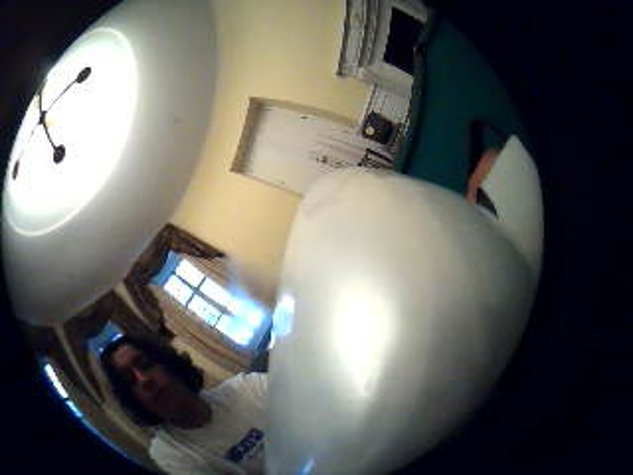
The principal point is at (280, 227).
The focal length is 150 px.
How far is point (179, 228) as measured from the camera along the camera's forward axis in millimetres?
2595

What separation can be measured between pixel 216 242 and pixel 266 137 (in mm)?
2163

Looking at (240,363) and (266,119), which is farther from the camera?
(266,119)

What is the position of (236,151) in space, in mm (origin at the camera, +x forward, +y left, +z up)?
(2593, 820, 1414)

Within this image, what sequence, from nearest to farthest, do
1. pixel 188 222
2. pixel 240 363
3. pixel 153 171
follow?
1. pixel 240 363
2. pixel 153 171
3. pixel 188 222

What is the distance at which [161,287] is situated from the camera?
6.727 ft

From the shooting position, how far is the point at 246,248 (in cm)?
255.9

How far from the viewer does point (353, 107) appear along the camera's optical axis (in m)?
1.709

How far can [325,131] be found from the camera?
229.2 cm

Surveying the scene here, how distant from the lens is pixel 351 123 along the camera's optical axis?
77.22 inches

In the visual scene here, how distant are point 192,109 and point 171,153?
918 millimetres

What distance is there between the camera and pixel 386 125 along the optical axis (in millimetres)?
1535

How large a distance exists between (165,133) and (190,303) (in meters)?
3.334

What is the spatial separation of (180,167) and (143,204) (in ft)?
3.443

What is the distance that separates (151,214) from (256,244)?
2263mm

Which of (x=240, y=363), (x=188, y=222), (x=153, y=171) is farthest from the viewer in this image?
(x=188, y=222)

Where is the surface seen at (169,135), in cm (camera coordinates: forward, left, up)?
(207.0, 200.0, 165.4)

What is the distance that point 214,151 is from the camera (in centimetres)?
270.6

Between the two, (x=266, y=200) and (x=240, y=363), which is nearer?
(x=240, y=363)

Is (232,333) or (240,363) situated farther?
(232,333)

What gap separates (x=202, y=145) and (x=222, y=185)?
1.036 metres

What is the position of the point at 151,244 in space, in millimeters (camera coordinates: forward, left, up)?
(2336, 2456, -323)

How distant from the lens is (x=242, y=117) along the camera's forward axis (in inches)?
91.32
